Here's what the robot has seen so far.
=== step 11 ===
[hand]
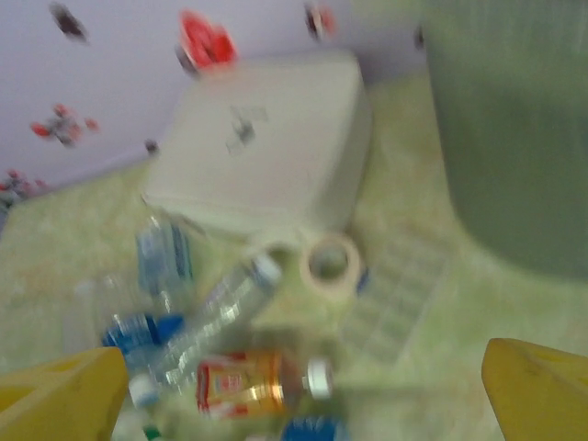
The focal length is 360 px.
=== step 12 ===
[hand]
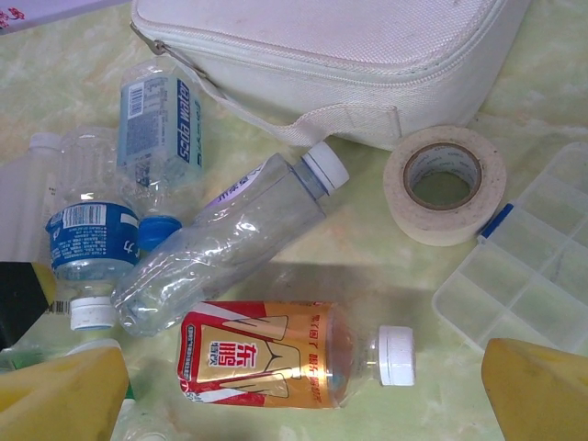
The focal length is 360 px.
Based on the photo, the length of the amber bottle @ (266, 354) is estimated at thirteen centimetres.
